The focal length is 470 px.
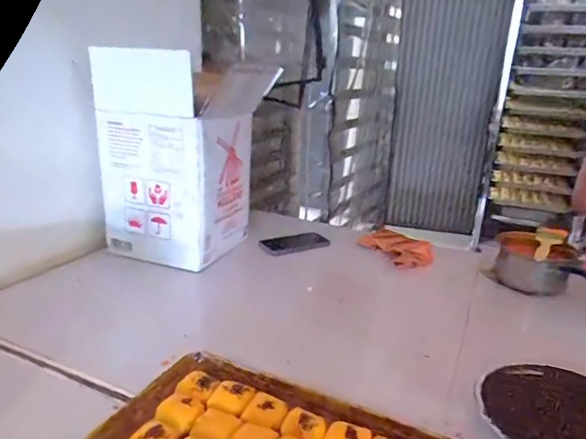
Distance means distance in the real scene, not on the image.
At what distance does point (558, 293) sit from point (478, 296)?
15.0 cm

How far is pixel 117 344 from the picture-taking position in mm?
969

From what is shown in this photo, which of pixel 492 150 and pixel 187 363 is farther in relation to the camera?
pixel 492 150

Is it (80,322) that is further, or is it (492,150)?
(492,150)

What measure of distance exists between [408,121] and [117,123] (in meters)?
1.822

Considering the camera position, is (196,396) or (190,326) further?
(190,326)

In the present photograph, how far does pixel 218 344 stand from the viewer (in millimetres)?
1010

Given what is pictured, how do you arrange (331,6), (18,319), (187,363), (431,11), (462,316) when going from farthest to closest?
1. (431,11)
2. (331,6)
3. (462,316)
4. (18,319)
5. (187,363)

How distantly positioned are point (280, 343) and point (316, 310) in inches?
4.57

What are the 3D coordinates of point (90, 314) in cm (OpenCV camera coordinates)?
(-41.5, 19.6, 95.8)

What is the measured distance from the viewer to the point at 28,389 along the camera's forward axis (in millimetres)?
649

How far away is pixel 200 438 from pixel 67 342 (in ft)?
1.747

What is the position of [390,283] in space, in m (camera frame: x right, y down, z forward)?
(0.225, 0.147, 1.076)

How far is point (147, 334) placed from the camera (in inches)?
38.93

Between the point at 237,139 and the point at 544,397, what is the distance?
2.427 ft

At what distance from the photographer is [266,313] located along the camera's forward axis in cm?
102.9

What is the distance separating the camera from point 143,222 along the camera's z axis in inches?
38.81

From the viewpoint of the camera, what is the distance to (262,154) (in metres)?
1.810

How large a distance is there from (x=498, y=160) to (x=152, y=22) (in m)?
1.864

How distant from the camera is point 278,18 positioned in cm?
160.6

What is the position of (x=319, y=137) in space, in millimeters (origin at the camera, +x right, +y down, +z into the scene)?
(69, -217, 1229)

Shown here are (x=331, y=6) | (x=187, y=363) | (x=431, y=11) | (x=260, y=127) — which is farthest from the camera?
(x=431, y=11)

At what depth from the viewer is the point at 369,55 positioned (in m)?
1.600
